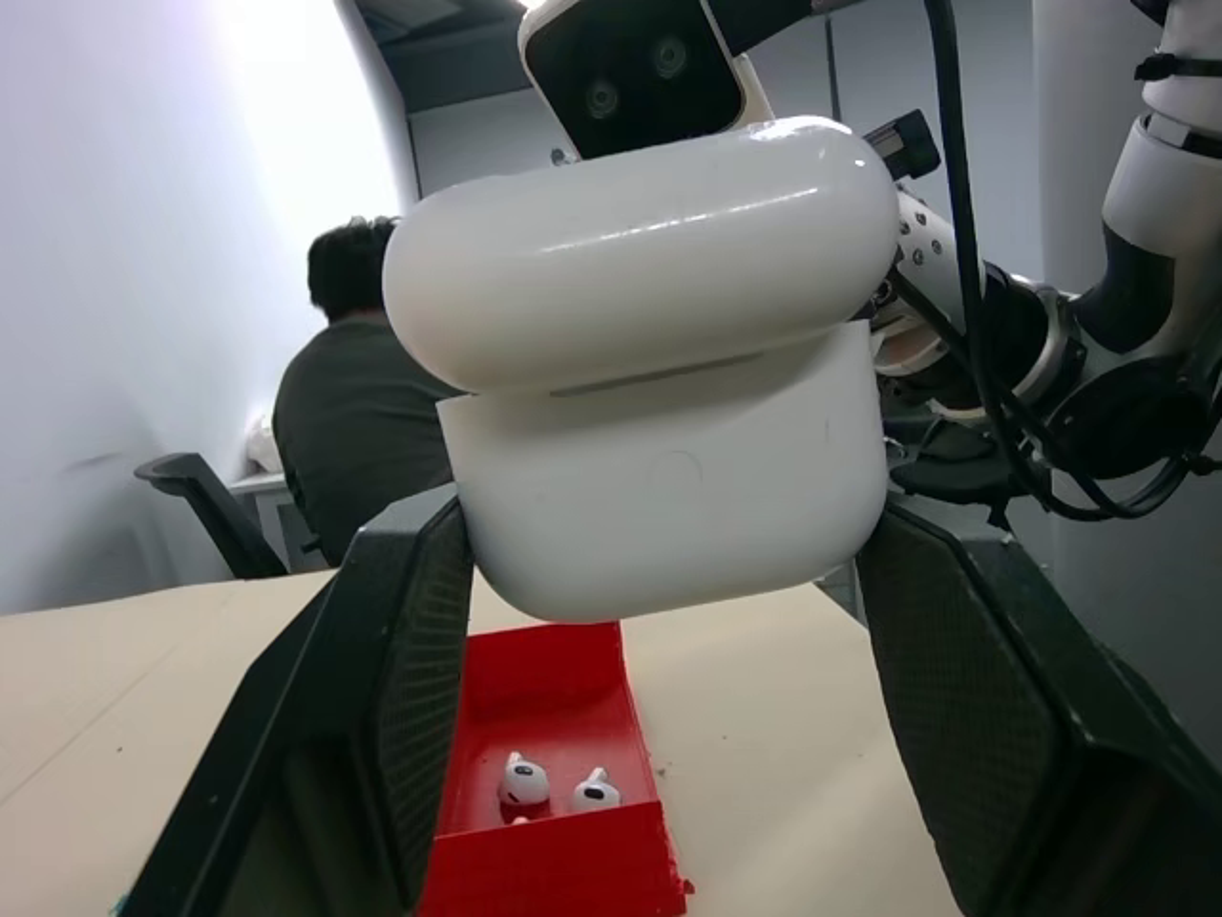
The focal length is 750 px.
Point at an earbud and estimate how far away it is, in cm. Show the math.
Position in the image: (524, 784)
Edge pixels: (524, 759), (524, 807)
Apparent size = 807 − 759 = 48 px
True size ≈ 1.6 cm
Distance = focal length × true size ÷ apparent size = 750 × 1.6 ÷ 48 = 25.0 cm
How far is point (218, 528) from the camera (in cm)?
94.6
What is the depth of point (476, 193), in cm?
7.7
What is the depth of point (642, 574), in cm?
8.7
